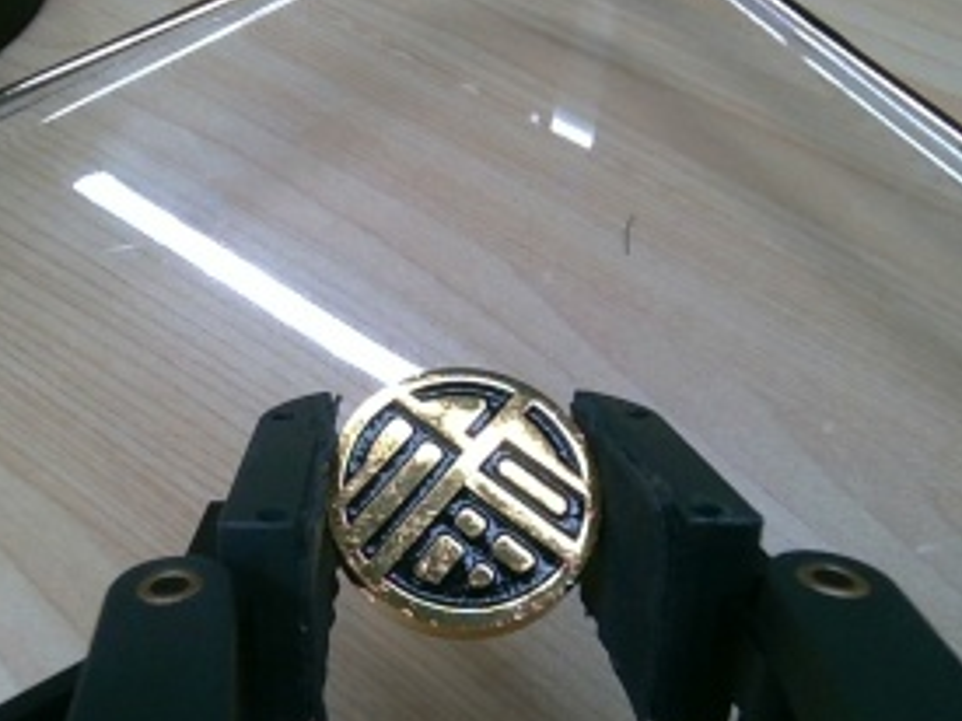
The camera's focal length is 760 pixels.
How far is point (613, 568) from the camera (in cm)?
8.5
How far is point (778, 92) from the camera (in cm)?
18.5
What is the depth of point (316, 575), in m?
0.076
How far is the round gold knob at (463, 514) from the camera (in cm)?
9.2
